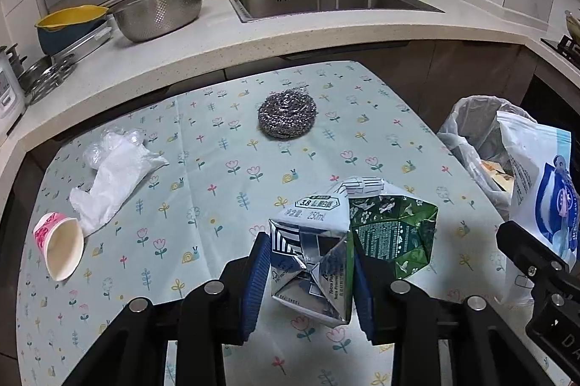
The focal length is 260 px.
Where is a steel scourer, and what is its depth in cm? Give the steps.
Location: (286, 114)
Opposite edges: (258, 121), (316, 108)
Size in the image = sqrt((316 - 258)^2 + (121 - 108)^2) = 59 px
Real size: about 7.5 cm
Depth = focal length * real size / size in the image = 260 * 7.5 / 59 = 33.1 cm
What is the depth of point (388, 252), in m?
0.153
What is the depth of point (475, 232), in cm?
22.7
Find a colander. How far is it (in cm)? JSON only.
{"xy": [157, 8], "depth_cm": 42.6}
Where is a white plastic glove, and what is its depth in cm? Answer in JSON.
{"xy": [114, 174], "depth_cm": 27.9}
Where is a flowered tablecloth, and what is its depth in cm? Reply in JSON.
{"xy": [220, 191], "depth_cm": 27.9}
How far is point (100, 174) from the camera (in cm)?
27.7
